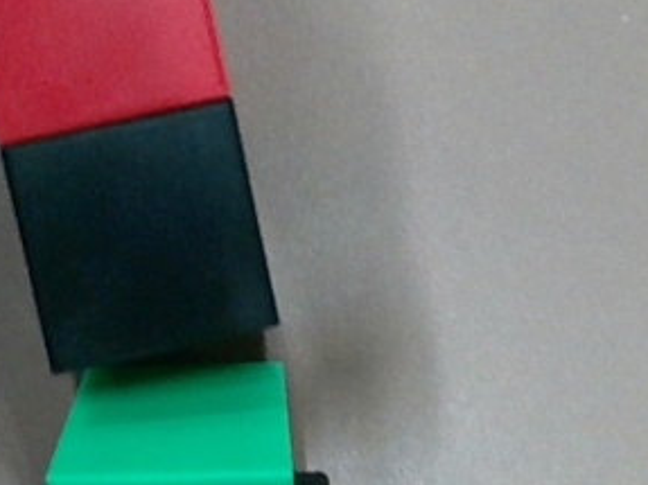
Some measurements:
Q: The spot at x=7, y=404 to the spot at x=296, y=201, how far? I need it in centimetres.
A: About 7 cm.
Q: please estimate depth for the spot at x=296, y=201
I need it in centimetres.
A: 16 cm from the camera.
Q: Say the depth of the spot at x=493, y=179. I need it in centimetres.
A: I'd say 17 cm.
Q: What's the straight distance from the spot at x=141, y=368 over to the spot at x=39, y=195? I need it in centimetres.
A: Best guess: 4 cm.
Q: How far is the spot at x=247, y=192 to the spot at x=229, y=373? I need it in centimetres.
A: Approximately 4 cm.
